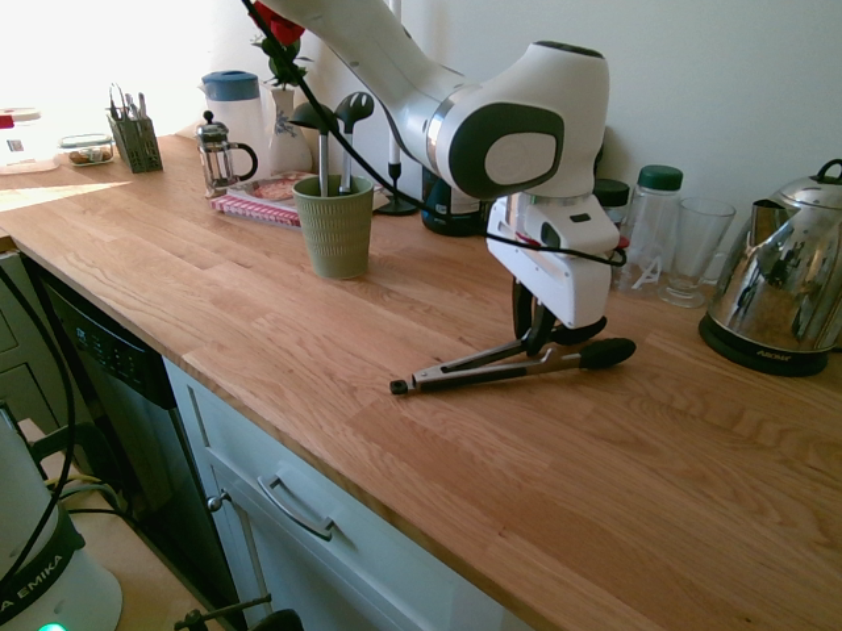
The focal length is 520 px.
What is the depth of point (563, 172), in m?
0.495
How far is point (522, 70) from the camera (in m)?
0.449
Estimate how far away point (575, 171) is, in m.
0.498
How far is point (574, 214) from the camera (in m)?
0.509
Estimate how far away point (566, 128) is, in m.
0.468
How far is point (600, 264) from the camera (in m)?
0.504
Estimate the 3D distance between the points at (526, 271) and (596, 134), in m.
0.165
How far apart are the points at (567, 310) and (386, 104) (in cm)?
27.5
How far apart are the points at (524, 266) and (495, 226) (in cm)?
7.9
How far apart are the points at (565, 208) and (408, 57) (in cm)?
20.9
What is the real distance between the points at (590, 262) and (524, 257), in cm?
10.1
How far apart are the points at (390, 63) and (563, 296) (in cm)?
28.1
